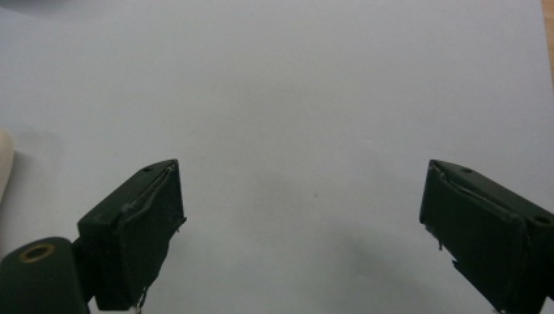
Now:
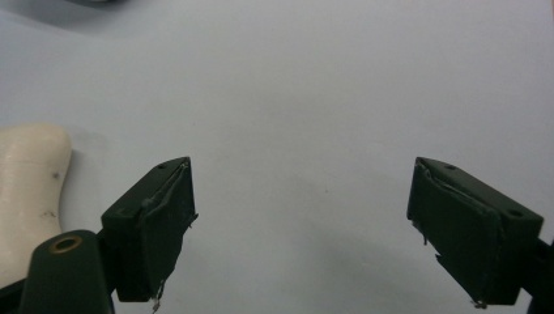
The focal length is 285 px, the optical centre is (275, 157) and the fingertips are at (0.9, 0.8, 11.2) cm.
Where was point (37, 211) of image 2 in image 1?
out of view
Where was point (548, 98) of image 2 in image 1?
[544, 93]
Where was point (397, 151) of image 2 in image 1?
[392, 148]
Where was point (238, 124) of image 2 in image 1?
[215, 121]
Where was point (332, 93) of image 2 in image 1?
[319, 85]
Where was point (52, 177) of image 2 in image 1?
out of view
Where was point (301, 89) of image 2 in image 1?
[285, 80]
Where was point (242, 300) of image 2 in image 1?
out of view
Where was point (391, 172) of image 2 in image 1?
[386, 171]
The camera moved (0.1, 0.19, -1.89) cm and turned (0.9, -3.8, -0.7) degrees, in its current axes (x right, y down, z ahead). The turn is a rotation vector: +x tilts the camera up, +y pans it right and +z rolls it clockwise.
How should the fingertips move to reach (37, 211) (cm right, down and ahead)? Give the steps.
Same point in image 1: out of view, so can't triangulate
Estimated depth ≈ 12.7 cm
Right of the camera = (x - centre x) · depth / focal length = (37 - 275) · 12.7 / 285 = -10.6 cm
Down from the camera = (y - centre y) · depth / focal length = (211 - 157) · 12.7 / 285 = 2.4 cm
Offset = (right, down, depth) - fingertips = (-10.6, 2.4, 12.7) - (0.9, 0.8, 11.2) = (-11.5, 1.6, 1.5) cm
Between the fingers? no
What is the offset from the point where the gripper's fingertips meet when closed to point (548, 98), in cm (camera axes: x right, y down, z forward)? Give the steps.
Same point in image 1: (544, 93)
Lens distortion: small
Corrected for the turn = (544, 93) rotated by (-0.9, 3.8, 0.7) degrees = (582, 97)
Shift in x = 582 - 548 = 34 px
Pixels from centre = 582 - 275 = 307 px
Depth = (focal length · move right - pixels from centre · move ahead) / shift = (285 · 0.1 - 307 · (-1.89)) / 34 = (28.5 - (-580.23)) / 34 = 608.73 / 34 = 17.9 cm
Right of the camera ≈ 17.3 cm
Down from the camera ≈ -3.7 cm
Offset = (right, down, depth) - fingertips = (17.3, -3.7, 17.9) - (0.9, 0.8, 11.2) = (16.4, -4.5, 6.7) cm
Between the fingers? no
